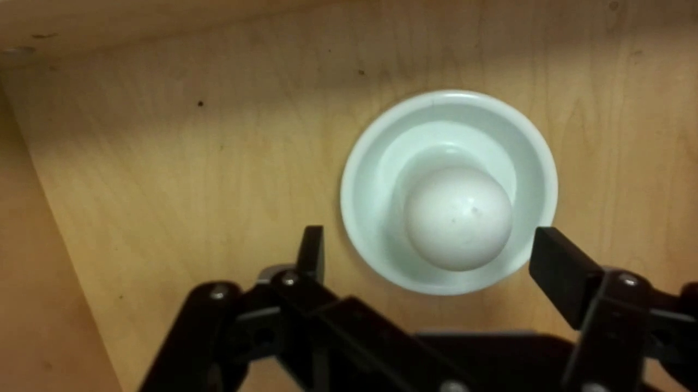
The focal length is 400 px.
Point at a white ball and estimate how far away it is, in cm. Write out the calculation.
Location: (457, 218)
Endpoints: (403, 218), (512, 218)
Size in pixels = 512 - 403 = 109 px
Real size ~ 4.2 cm
Distance = focal length * real size / size in pixels = 400 * 4.2 / 109 = 15.4 cm
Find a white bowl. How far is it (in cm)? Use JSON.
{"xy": [453, 131], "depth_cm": 19.3}
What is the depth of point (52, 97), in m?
0.207
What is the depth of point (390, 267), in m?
0.211
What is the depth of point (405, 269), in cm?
21.1
